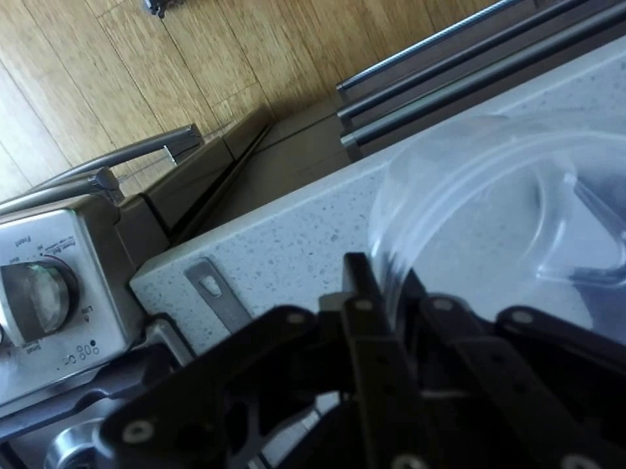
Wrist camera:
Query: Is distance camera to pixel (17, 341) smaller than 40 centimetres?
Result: yes
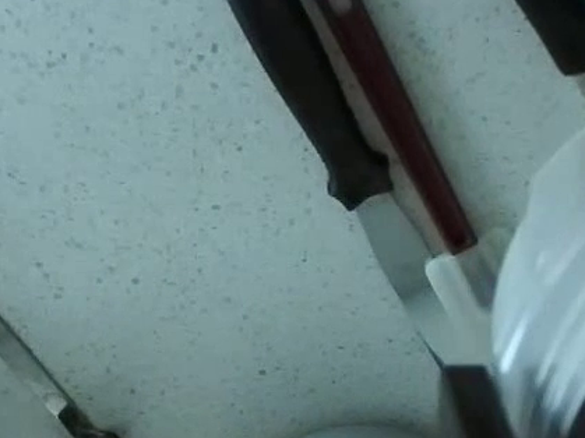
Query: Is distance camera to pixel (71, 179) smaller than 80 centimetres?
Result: yes
